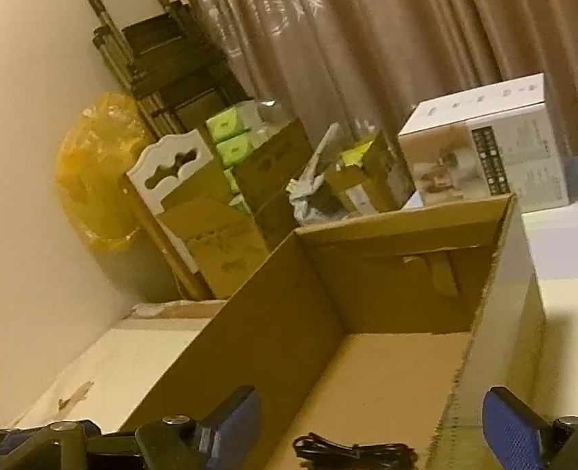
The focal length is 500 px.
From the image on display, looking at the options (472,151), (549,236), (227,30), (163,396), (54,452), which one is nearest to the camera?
(54,452)

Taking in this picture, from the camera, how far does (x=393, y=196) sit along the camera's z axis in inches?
47.04

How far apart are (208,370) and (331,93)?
5.069 ft

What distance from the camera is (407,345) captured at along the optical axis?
457 mm

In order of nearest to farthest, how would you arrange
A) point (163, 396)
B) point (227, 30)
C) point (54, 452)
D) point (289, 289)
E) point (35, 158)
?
point (54, 452) → point (163, 396) → point (289, 289) → point (35, 158) → point (227, 30)

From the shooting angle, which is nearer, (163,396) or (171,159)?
(163,396)

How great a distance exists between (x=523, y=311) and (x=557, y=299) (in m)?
0.120

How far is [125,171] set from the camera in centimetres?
145.4

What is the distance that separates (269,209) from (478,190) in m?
0.744

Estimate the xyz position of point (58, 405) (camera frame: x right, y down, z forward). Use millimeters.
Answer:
(-711, 489, 1364)

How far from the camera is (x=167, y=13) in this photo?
6.216 ft

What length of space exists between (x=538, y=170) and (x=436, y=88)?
112.1 cm

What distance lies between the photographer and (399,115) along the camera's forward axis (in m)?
1.694

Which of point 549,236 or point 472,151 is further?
point 472,151

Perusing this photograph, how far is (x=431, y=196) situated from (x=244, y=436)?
532mm

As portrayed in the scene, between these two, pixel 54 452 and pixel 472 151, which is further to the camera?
pixel 472 151

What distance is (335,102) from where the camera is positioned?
1.786 m

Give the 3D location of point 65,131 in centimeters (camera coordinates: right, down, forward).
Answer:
(-77.0, -35.6, 160.0)

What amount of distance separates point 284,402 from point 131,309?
4.631 ft

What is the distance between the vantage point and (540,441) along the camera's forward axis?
0.086 meters

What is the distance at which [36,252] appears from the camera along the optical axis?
1.514 m

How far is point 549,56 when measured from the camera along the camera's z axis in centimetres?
128.9

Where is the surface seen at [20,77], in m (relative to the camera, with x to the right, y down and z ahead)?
(-0.913, -0.531, 1.480)
